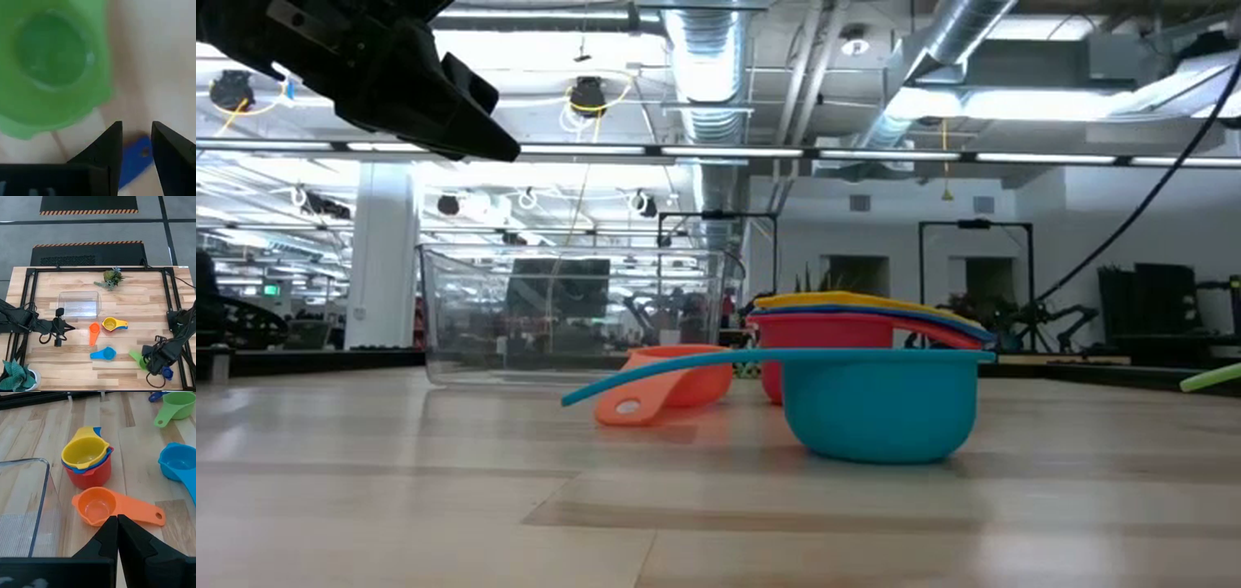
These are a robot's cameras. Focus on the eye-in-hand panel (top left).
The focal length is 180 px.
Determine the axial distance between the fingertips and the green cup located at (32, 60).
1.9 cm.
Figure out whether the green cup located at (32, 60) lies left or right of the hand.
Left.
